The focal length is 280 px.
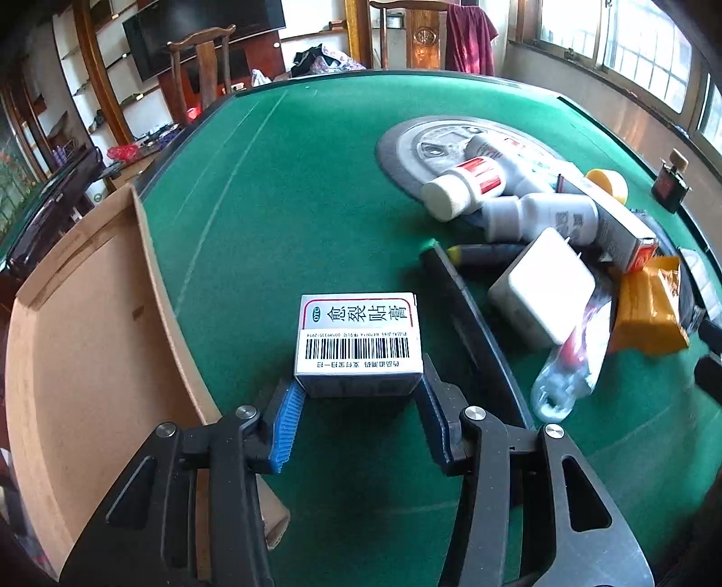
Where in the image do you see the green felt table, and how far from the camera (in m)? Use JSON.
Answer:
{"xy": [293, 181], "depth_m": 0.222}

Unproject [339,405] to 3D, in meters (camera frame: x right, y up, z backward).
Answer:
(-0.008, -0.050, -0.121)

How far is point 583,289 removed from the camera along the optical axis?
0.111 meters

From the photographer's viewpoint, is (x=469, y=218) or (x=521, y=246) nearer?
(x=521, y=246)

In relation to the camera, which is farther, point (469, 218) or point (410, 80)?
point (410, 80)

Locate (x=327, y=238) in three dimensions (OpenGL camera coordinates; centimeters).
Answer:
(-2.0, 3.8, -17.9)

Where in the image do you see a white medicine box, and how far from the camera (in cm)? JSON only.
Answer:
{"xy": [359, 343], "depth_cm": 9.6}

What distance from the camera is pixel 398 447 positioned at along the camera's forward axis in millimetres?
108

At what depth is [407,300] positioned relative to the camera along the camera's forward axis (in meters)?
0.105

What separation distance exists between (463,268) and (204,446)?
150mm

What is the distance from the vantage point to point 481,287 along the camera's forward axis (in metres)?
0.149

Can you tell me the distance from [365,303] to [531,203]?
0.399 ft

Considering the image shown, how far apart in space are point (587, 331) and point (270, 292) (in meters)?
0.184

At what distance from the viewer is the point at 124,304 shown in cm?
15.1

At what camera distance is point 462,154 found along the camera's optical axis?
9.04 inches

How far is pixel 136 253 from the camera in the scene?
0.178m

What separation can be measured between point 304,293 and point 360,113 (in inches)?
11.07

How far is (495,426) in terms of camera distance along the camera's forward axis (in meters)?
0.069

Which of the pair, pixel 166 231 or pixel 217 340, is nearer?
pixel 217 340

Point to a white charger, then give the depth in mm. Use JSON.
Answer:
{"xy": [537, 289], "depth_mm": 111}

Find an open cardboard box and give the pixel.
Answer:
[90,316]
